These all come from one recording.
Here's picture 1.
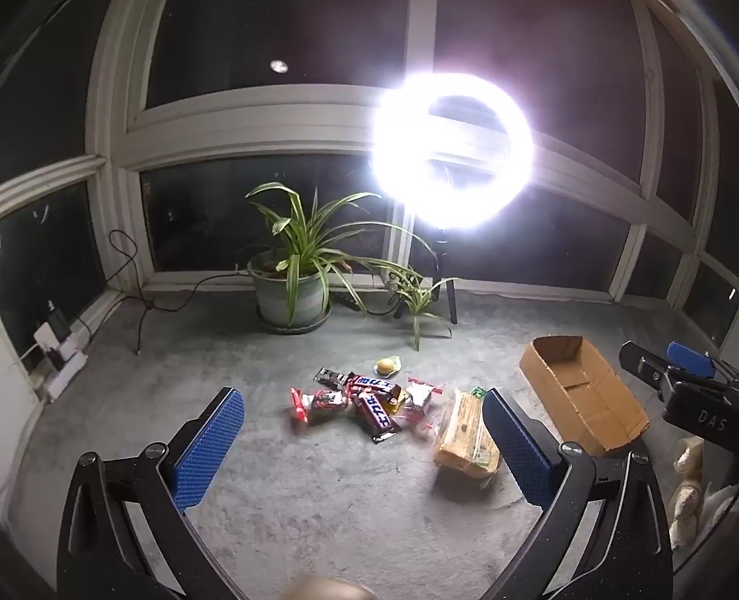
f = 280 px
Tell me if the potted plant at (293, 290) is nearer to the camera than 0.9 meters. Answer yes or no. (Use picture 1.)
Yes
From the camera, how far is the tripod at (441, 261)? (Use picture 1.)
~0.524 meters
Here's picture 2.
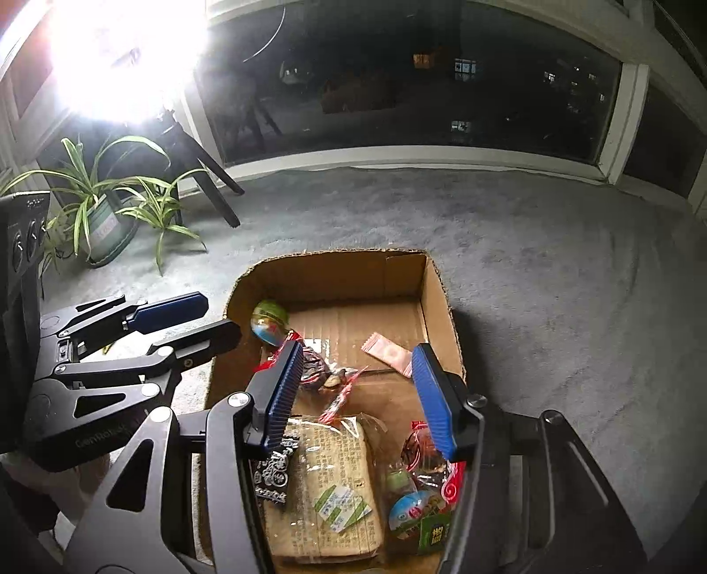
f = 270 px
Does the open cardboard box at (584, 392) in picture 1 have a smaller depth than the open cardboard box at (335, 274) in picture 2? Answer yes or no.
No
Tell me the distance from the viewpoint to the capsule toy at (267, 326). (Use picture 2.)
~0.231 meters
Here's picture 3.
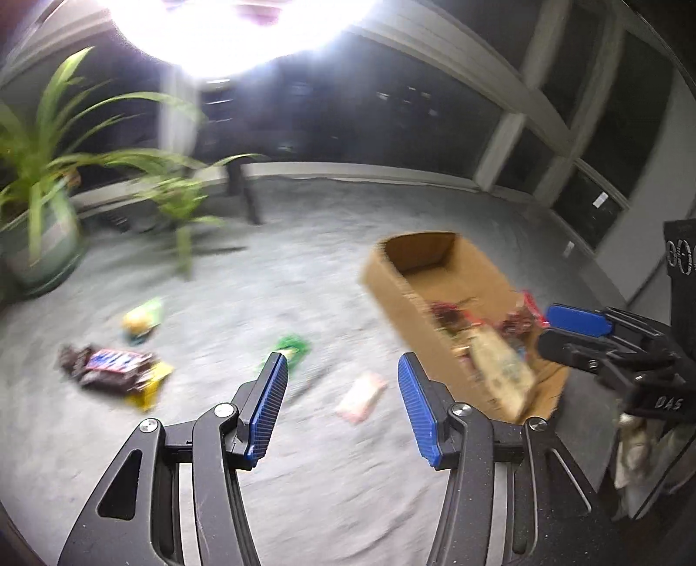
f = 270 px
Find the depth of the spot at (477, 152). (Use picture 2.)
~0.431 meters
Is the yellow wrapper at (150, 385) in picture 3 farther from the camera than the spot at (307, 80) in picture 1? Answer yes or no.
No
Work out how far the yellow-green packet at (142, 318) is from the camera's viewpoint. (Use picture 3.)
~0.204 meters
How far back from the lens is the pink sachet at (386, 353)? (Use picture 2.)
~0.225 meters
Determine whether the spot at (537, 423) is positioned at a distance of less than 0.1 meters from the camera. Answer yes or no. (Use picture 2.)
Yes
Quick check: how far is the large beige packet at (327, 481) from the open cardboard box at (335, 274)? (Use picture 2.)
~0.172 meters
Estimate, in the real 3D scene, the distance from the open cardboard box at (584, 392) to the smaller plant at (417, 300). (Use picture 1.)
~0.387 meters
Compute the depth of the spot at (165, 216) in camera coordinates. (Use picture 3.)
~0.321 meters
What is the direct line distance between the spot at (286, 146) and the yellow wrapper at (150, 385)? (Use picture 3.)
~0.462 meters
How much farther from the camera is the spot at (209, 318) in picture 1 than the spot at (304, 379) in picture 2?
0.342 meters
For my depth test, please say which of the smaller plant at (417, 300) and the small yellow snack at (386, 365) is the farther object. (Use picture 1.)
The smaller plant
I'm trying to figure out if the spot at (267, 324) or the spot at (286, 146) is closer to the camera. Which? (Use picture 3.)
The spot at (267, 324)
